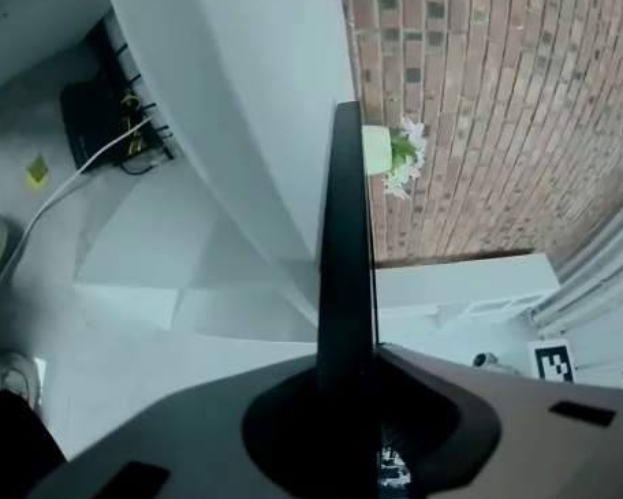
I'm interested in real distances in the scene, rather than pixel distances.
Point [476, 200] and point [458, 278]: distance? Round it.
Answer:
Approximately 47 centimeters.
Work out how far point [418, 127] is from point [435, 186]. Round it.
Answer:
33 centimeters
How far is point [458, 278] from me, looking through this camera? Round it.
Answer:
Close to 95 centimeters.
